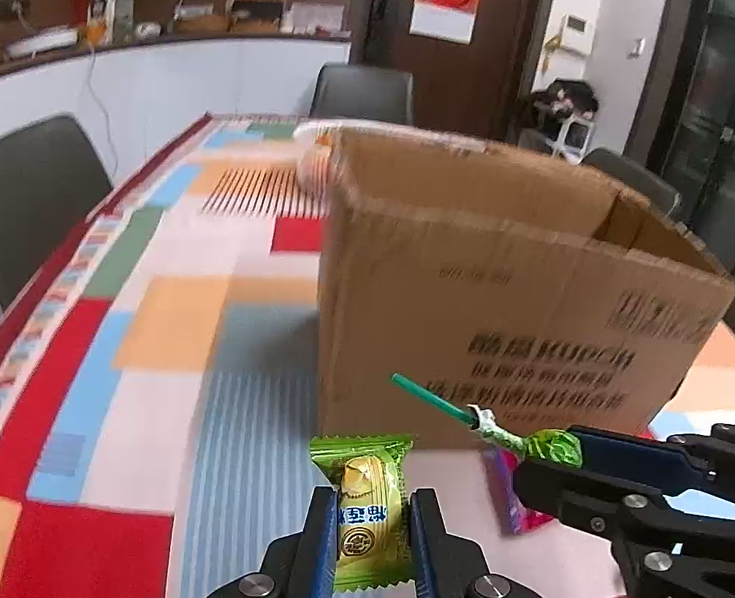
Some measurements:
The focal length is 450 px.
From the camera's viewpoint, the farther of the spot at pixel column 578, row 96 and the spot at pixel column 252, row 392 is the spot at pixel column 578, row 96.
Between the spot at pixel column 522, row 147 and the spot at pixel column 144, row 44, the greater distance from the camera belongs to the spot at pixel column 522, row 147.
The spot at pixel column 252, row 392 lies at a distance from the spot at pixel column 522, row 147 of about 2.36 m.
Looking through the camera, the spot at pixel column 126, row 370 is about 0.28 m away.
As for the spot at pixel column 686, row 388 and the spot at pixel column 410, row 115, the farther away is the spot at pixel column 410, row 115.
Measured point to point, the spot at pixel column 126, row 370 and the spot at pixel column 410, row 115 are 1.61 m apart.
